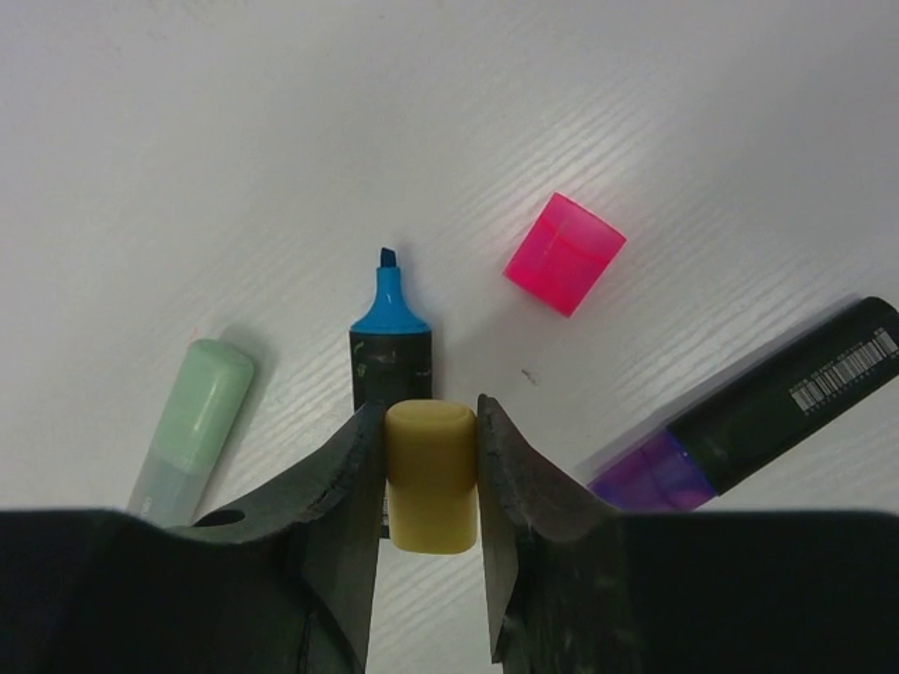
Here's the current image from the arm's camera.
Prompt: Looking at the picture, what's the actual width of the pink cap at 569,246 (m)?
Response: Just about 0.025 meters.

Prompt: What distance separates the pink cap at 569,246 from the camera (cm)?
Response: Roughly 17.1 centimeters from the viewpoint.

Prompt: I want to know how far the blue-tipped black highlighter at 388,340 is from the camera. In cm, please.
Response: Estimated at 17.8 centimeters.

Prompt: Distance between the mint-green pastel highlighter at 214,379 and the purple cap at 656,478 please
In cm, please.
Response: Estimated: 14.8 centimeters.

